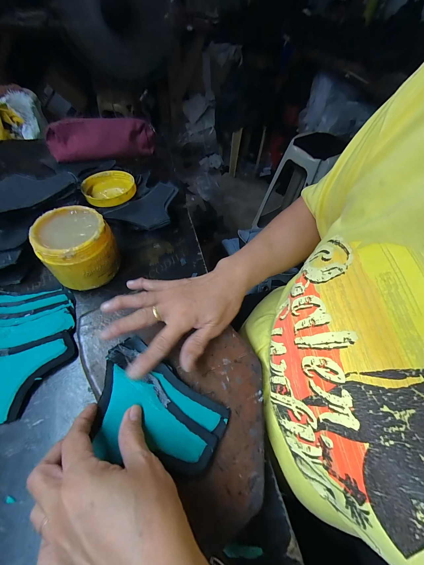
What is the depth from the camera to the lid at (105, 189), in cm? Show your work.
Edge pixels: (81, 189), (136, 189)
Actual span across the view: about 10.6 cm
Apparent span = 136 - 81 = 55 px
Focal length: about 230 px
Distance = focal length * actual span / apparent span = 230 * 10.6 / 55 = 44.3 cm
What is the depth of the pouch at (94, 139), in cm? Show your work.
Edge pixels: (46, 141), (155, 134)
Actual span across the view: about 25.9 cm
Apparent span = sqrt((155 - 46)^2 + (141 - 134)^2) = 109 px
Distance = focal length * actual span / apparent span = 230 * 25.9 / 109 = 54.7 cm
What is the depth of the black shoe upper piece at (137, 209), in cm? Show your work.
Edge pixels: (108, 219), (175, 186)
Actual span across the view: about 13.6 cm
Apparent span = sqrt((175 - 108)^2 + (219 - 186)^2) = 75 px
Distance = focal length * actual span / apparent span = 230 * 13.6 / 75 = 41.7 cm
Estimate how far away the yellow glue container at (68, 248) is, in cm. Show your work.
Edge pixels: (32, 248), (118, 248)
Actual span across the view: about 12.2 cm
Apparent span = 118 - 32 = 86 px
Distance = focal length * actual span / apparent span = 230 * 12.2 / 86 = 32.6 cm
